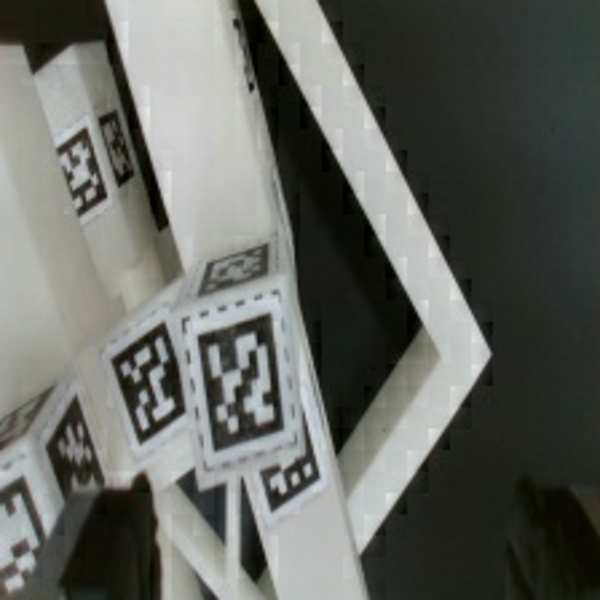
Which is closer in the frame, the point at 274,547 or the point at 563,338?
the point at 274,547

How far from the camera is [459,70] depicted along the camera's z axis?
0.229 m

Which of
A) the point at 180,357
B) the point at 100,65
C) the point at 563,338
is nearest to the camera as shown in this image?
the point at 180,357

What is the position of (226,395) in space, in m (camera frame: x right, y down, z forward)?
(-0.020, 0.014, 0.108)

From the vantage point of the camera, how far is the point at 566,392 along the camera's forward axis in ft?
0.867

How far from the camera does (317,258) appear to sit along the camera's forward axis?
0.241 m

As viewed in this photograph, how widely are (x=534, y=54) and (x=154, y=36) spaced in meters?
0.202

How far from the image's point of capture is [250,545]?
263mm

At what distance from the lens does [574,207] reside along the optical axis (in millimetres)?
245

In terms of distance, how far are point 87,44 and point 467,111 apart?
19.3 centimetres

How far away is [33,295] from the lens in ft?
0.429

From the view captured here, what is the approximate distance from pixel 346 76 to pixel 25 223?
0.132 meters

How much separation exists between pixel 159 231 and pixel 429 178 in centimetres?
14.9

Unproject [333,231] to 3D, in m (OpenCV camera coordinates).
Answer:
(0.017, -0.020, 0.239)

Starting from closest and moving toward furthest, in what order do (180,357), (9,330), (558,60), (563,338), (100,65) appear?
(180,357) → (9,330) → (100,65) → (558,60) → (563,338)

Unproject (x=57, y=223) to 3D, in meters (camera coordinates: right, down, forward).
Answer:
(-0.084, -0.014, 0.144)

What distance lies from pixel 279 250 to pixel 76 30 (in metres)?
0.157

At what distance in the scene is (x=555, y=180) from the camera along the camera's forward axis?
9.53 inches

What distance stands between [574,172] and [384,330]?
0.119m

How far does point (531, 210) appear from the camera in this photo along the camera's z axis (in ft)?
0.800

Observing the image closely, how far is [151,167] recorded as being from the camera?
8.83 inches

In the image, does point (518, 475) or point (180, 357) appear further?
point (518, 475)

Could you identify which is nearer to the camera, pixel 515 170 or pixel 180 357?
pixel 180 357
